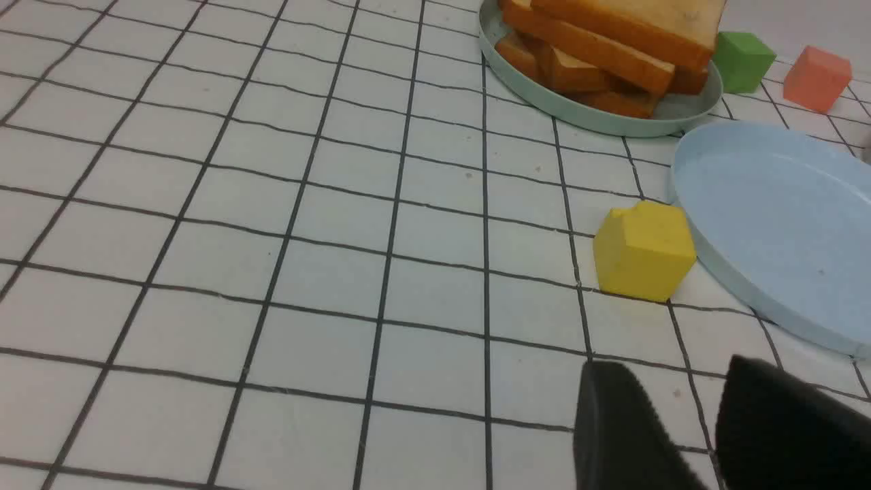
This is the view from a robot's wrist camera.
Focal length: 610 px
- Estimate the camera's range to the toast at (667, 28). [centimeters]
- 36.2 cm.
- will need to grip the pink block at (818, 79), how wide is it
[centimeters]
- 4.0 cm.
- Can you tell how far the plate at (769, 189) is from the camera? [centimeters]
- 39.5 cm.
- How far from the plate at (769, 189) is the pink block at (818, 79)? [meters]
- 0.141 m.
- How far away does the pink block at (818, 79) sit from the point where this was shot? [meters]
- 0.469 m.
